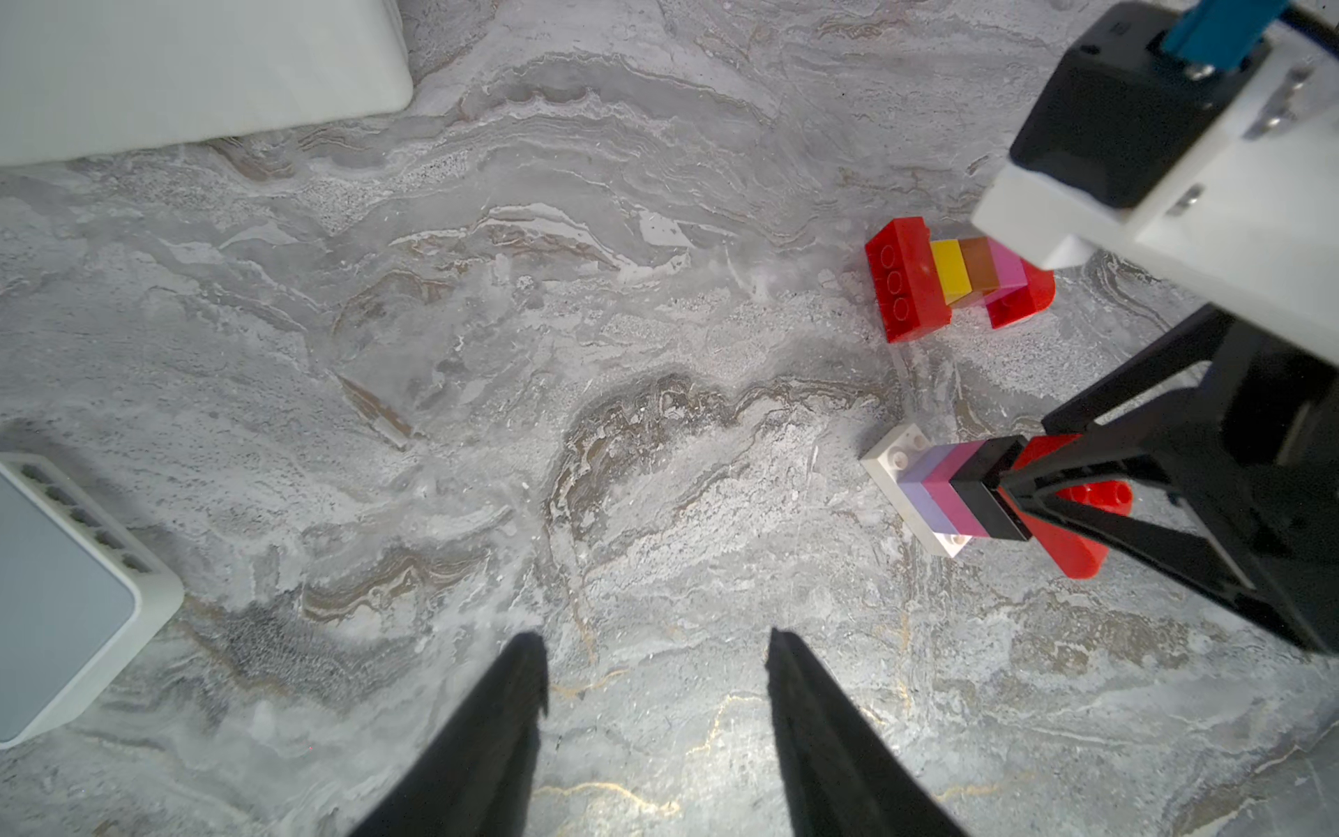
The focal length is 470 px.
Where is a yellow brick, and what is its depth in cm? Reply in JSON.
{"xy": [950, 266], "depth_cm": 27.5}
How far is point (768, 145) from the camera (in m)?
0.310
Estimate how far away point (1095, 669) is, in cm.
27.3
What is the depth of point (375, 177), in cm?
26.8
